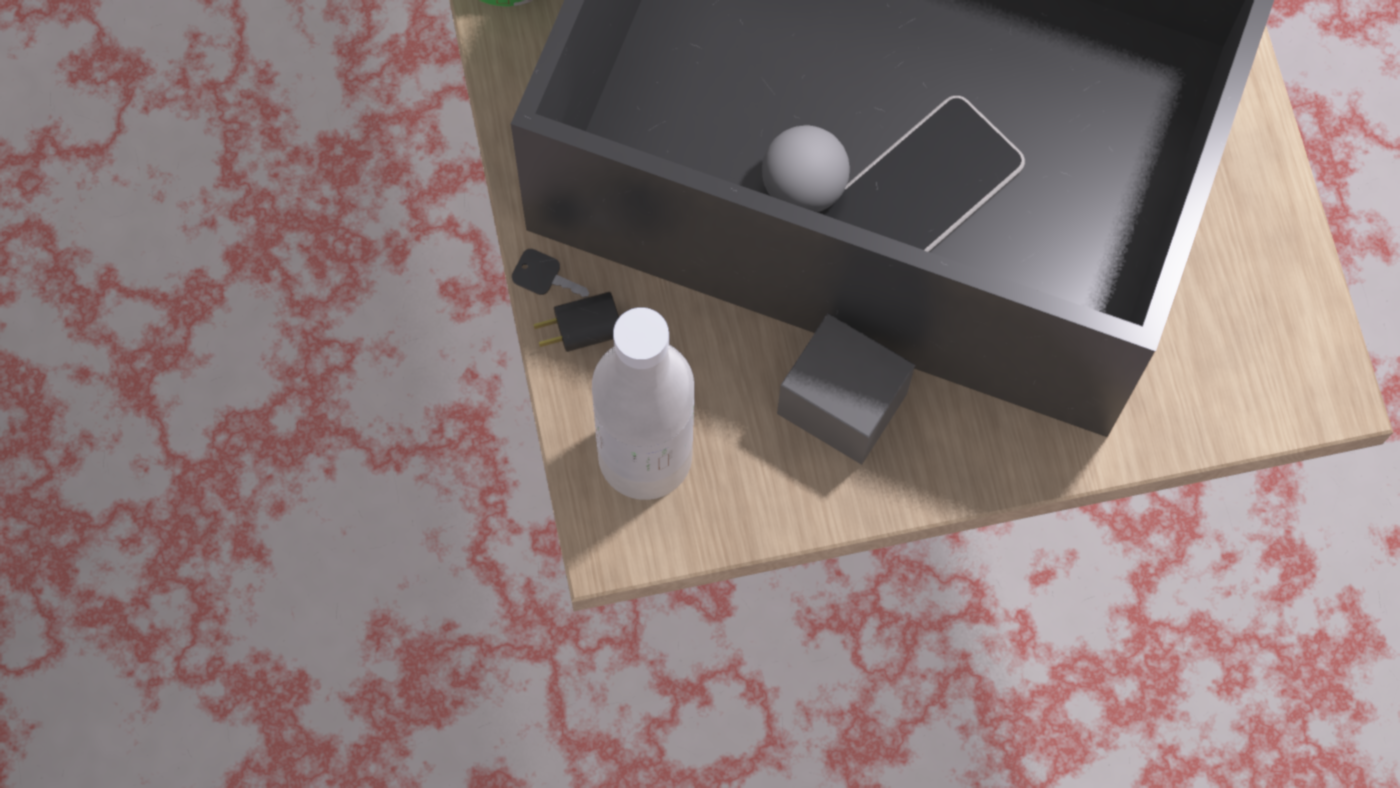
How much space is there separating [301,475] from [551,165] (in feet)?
3.490

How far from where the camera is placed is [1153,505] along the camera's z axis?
253.7 cm

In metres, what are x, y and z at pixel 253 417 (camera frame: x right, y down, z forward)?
(-0.448, 0.024, 2.556)

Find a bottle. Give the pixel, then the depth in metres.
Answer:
[643, 409], 1.460 metres

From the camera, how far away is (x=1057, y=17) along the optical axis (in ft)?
5.629

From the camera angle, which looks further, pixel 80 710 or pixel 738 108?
pixel 80 710

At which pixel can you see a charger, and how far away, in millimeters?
[583, 322], 1626 millimeters

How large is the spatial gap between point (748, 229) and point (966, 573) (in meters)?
1.055

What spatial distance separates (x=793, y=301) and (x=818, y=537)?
150 millimetres

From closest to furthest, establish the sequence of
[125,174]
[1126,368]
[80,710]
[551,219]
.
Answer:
[1126,368] < [551,219] < [80,710] < [125,174]

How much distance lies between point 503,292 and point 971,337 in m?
1.112

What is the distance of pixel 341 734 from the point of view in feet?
8.063

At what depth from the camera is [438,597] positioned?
2501 millimetres

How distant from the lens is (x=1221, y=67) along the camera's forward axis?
5.377ft

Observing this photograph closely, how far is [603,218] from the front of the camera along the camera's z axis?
1594 millimetres

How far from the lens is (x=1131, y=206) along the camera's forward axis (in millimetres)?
1673

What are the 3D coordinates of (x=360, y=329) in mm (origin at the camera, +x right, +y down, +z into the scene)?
(-345, -66, 2586)

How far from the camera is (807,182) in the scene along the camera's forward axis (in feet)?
5.322
